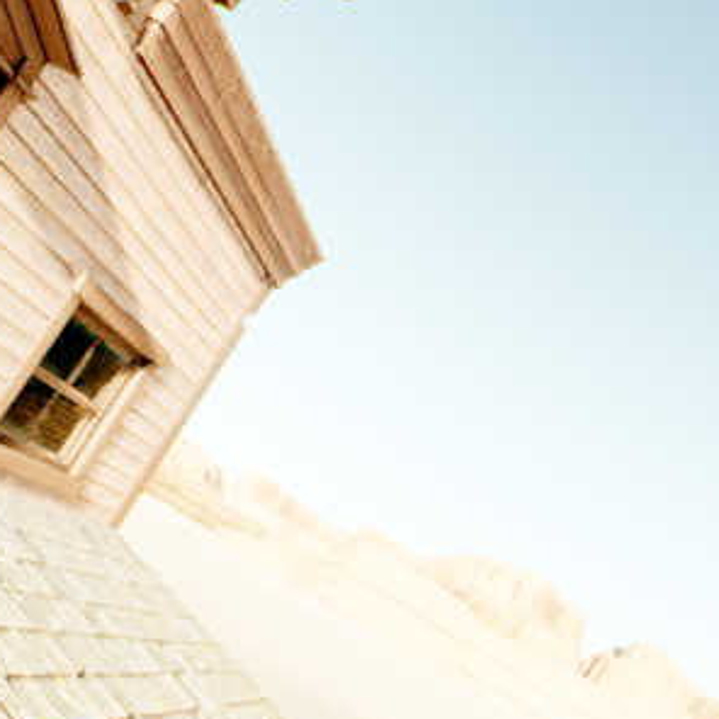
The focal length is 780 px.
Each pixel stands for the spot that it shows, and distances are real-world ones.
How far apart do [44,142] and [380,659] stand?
221ft

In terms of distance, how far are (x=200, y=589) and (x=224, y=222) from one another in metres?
40.1

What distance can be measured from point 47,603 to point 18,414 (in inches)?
127

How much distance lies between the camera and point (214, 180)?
20.1ft

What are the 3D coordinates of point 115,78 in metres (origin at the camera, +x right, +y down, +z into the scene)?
(-1.36, -1.51, 5.06)

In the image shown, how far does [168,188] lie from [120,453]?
2.14 meters

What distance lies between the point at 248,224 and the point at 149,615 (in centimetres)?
317

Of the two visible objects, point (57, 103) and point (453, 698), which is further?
point (453, 698)

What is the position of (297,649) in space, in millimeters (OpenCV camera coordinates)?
(-3333, 15944, 40465)

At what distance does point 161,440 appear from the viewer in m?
6.98

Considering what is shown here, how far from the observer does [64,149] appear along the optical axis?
16.2 ft

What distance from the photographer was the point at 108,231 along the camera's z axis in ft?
18.0

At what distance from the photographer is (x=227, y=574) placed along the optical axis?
207 ft

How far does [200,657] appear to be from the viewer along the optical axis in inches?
223

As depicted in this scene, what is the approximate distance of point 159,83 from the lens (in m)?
5.27

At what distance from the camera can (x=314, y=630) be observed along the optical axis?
57.8 meters

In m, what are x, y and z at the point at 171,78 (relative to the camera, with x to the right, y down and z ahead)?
(-1.10, -1.61, 5.35)

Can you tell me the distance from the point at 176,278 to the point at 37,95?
1.83 meters

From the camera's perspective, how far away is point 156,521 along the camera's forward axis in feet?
259
